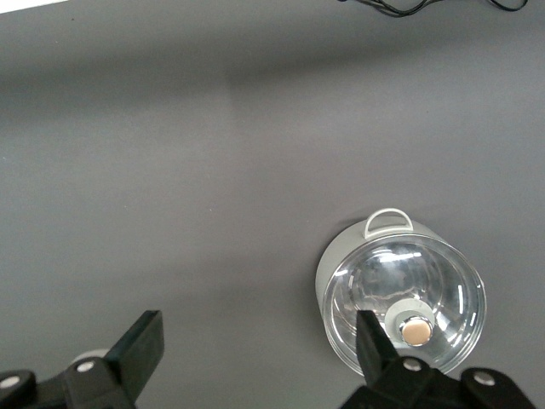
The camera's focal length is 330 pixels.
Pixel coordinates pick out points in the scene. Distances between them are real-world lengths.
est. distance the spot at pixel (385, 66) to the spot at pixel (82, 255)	66.9 cm
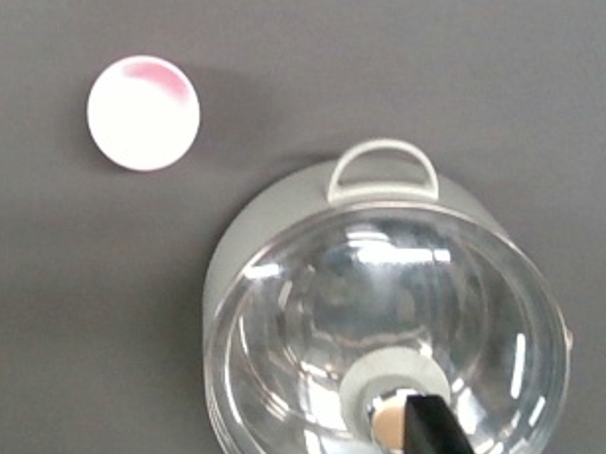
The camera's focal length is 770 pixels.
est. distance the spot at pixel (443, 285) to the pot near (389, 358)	14.8 cm
